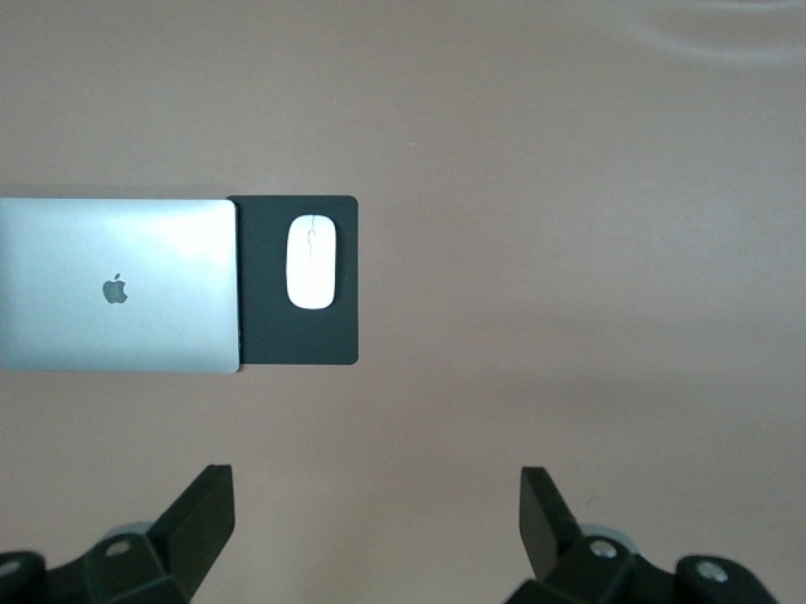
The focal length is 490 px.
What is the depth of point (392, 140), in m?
0.583
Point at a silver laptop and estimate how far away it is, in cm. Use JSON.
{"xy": [116, 283], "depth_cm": 59.0}
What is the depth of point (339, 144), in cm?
58.3
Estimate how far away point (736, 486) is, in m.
0.628
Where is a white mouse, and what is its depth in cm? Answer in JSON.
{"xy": [311, 233], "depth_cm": 58.2}
